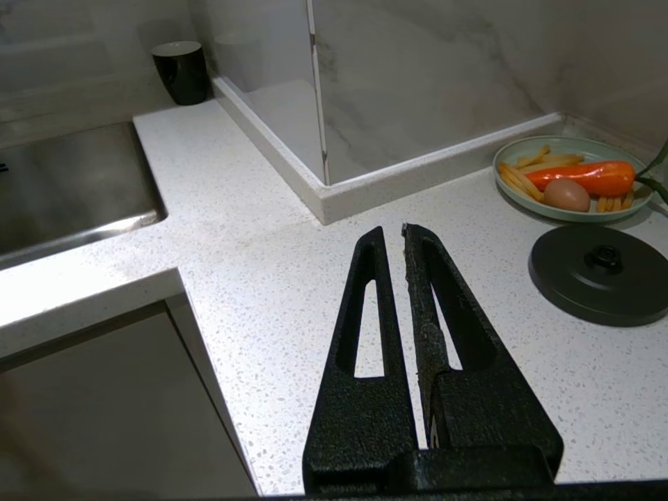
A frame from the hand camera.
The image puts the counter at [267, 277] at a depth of 0.488m.
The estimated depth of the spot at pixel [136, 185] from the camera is 0.934m.
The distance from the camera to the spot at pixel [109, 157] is 0.883m.
